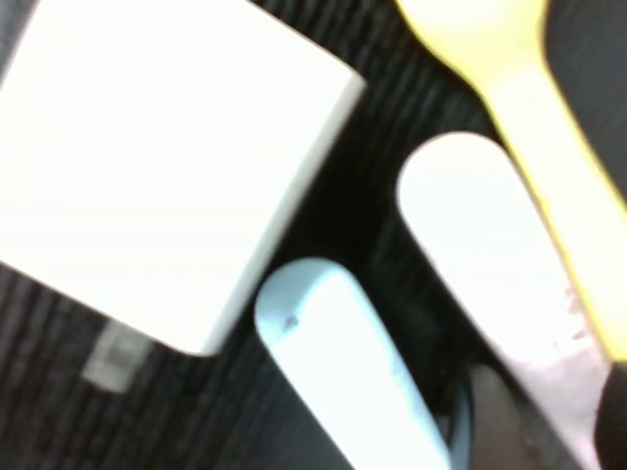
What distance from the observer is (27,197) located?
3.62 inches

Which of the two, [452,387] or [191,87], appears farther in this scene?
[452,387]

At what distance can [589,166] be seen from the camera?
0.410 feet

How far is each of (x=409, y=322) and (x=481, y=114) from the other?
0.158 ft

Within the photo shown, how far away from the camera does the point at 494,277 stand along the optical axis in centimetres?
12.7

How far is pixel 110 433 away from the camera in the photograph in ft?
0.439

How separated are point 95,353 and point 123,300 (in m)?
0.041

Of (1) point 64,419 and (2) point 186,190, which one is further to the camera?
(1) point 64,419

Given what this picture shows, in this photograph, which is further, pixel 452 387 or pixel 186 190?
pixel 452 387

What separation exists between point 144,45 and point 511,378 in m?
0.107

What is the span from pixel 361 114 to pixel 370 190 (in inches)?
0.64

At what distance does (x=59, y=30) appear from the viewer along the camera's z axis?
0.286 feet

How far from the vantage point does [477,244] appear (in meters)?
0.125

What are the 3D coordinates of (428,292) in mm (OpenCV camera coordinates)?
(26, 10, 134)

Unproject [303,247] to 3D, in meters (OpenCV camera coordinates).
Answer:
(-0.002, 0.000, 0.130)

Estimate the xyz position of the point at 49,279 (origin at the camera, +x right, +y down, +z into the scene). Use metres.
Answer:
(-0.041, 0.005, 0.093)

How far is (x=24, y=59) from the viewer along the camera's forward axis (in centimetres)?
8.9

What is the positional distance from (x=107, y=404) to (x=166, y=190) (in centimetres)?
6.3

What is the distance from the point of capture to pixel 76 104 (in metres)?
0.090

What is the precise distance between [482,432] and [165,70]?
0.233ft

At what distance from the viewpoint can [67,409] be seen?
0.132m
